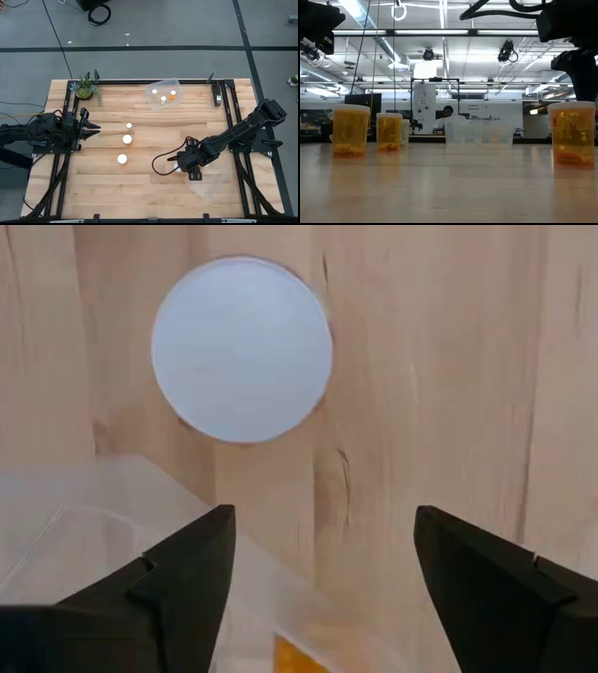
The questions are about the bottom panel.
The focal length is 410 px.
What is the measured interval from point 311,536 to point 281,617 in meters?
0.041

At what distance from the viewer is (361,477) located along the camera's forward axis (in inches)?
6.77

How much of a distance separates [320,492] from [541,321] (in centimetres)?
11.4

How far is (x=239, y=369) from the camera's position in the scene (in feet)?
0.323

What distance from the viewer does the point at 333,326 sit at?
0.162m

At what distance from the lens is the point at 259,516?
0.570 ft

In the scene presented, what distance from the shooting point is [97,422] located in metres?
0.166

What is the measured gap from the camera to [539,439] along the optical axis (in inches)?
6.73

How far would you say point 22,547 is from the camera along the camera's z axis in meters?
0.174

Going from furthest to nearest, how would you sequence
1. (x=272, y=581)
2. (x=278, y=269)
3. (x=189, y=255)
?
1. (x=272, y=581)
2. (x=189, y=255)
3. (x=278, y=269)

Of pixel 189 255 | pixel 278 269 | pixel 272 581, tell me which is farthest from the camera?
pixel 272 581

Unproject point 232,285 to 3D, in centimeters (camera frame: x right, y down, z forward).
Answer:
(-1.6, -3.9, 9.6)

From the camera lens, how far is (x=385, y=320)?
16.2 cm

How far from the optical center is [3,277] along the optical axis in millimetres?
157

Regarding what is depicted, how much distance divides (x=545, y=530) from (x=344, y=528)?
8.9 cm

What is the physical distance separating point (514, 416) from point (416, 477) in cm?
4.7

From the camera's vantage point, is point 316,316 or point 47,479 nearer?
point 316,316

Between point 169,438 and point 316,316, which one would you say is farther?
point 169,438

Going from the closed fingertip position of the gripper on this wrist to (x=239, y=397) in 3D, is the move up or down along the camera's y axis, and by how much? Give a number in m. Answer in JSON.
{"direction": "up", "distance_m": 0.032}

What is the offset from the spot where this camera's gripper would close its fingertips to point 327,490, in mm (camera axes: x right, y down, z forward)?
(3, -2, 64)

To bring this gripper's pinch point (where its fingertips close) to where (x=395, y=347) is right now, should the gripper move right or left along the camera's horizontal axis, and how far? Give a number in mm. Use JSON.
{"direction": "right", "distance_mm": 30}

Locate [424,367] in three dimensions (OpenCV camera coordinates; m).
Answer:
(0.051, -0.033, 0.165)

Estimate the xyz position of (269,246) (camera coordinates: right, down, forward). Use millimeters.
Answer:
(-11, -79, 157)

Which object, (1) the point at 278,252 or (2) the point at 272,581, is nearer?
(1) the point at 278,252

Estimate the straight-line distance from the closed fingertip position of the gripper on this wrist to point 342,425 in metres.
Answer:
0.067

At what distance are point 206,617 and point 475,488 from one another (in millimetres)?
134
